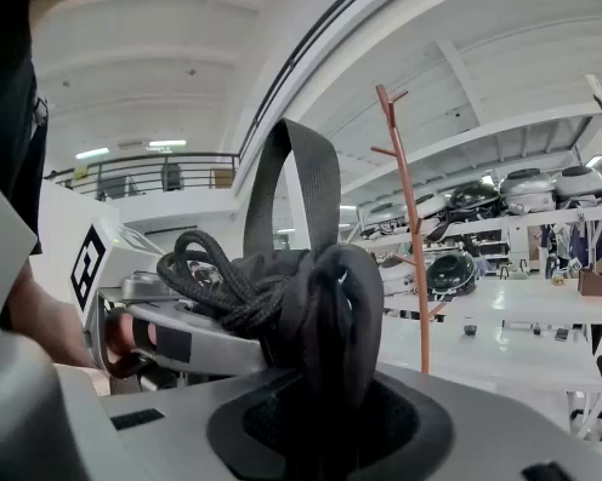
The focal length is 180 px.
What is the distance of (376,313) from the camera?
0.231ft

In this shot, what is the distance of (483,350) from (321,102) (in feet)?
7.519

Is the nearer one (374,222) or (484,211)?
(484,211)

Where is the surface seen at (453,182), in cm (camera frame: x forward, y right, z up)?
(118.4, 120.3, 52.3)

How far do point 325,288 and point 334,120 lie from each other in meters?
2.417

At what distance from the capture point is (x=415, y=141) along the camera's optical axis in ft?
7.683

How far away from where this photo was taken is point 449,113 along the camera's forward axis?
5.563 feet

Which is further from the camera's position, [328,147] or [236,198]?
[236,198]

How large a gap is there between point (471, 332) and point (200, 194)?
4735 millimetres

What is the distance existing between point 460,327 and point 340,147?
8.855 feet

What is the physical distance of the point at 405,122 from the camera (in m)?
2.022

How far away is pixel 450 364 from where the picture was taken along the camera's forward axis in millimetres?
748

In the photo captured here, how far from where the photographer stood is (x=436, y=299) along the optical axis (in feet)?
2.830

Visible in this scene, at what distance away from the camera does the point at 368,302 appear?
72 mm

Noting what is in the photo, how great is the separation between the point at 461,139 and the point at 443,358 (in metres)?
1.311

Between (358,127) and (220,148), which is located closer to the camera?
(358,127)

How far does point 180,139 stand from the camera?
3.703m

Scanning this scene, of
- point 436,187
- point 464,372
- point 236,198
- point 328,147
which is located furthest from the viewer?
point 236,198

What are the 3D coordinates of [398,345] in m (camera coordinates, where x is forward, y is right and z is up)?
(1.225, 0.794, -0.866)

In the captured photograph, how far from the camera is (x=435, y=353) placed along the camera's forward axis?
2.990ft

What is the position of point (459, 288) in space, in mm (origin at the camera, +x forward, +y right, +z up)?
(823, 933, -264)

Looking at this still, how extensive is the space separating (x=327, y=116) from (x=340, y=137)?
2.564 feet

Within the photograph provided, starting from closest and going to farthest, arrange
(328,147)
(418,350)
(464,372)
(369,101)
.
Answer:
(328,147) < (464,372) < (418,350) < (369,101)
